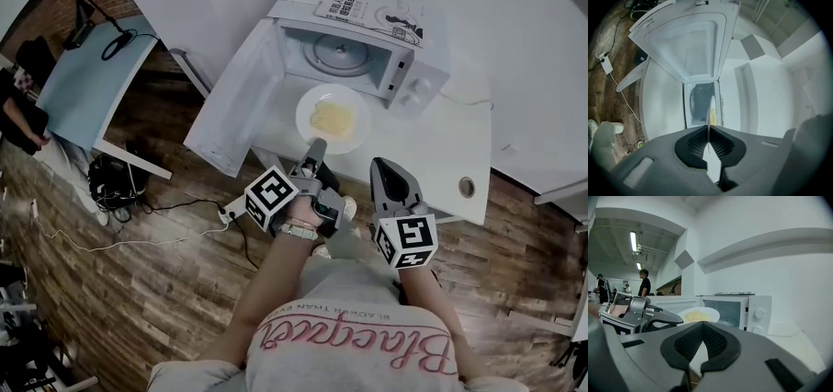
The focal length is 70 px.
Based on this photo, what's the distance between the surface at x=757, y=246 and the surface at x=663, y=234? A rough figure will do.
Looks like 2.9 m.

The surface at x=757, y=246 vs the surface at x=651, y=261: is the first one nearer the camera? (yes/no)
Yes

What depth does the camera see the surface at x=663, y=234 at? A rough figure will do.
Around 1.5 m.

